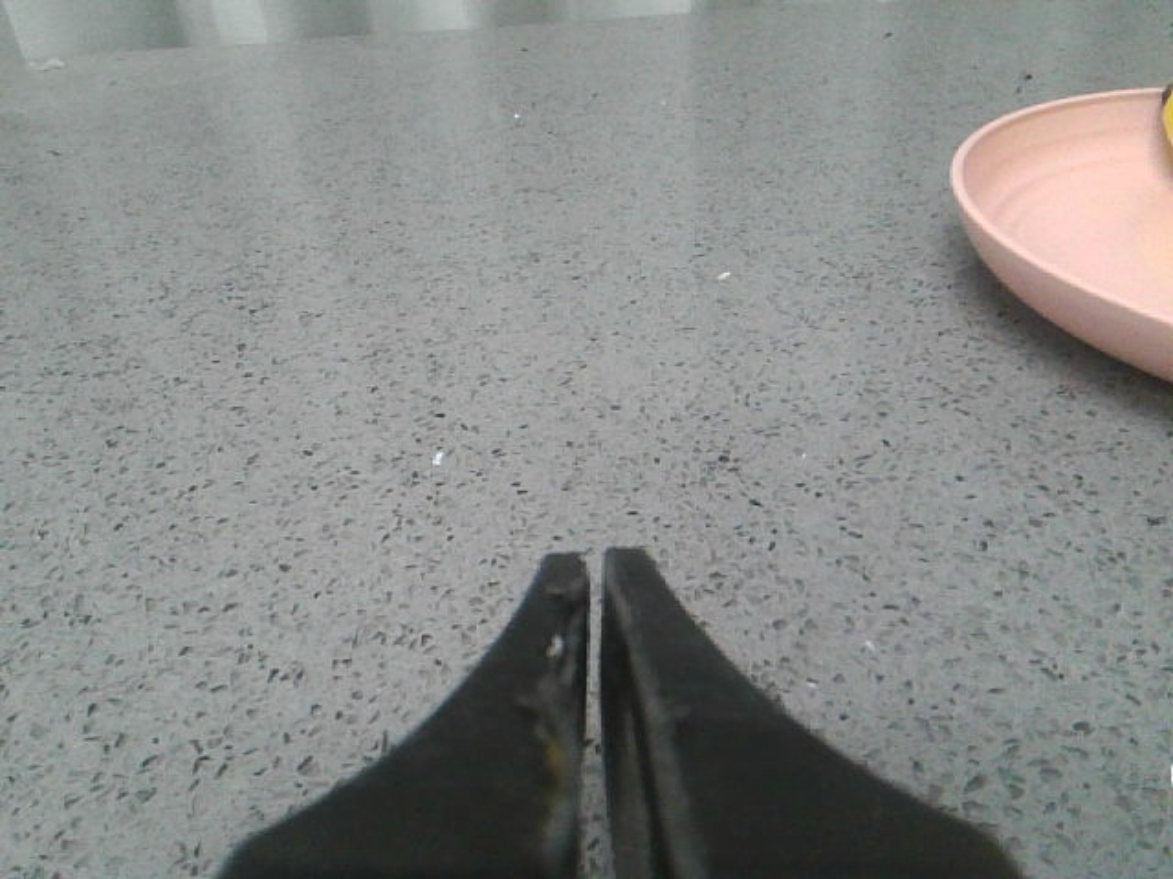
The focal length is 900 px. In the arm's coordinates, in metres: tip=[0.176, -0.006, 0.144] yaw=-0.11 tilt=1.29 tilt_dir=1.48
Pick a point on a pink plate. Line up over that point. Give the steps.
Pink plate: at (1065, 182)
Spot straight below the gripper: (591, 838)
Gap right in the picture ≈ 0.165 m
Gap up in the picture ≈ 0.226 m
Picture right, in the arm's axes = (cos(yaw), sin(yaw)) = (cos(-0.11), sin(-0.11)) = (0.994, -0.110)
Picture up, in the arm's axes = (-sin(yaw), cos(yaw)) = (0.110, 0.994)
Move = gap right × picture right + gap up × picture up = 0.165 × (0.994, -0.110) + 0.226 × (0.110, 0.994) = (0.189, 0.206) m
Target = tip + move = (0.176, -0.006) + (0.189, 0.206) = (0.365, 0.200) m
Distance to move = √(0.189² + 0.206²) = 0.280 m
Lined up before the move (within 0.02 m)? 0.280 ≥ 0.02, so no
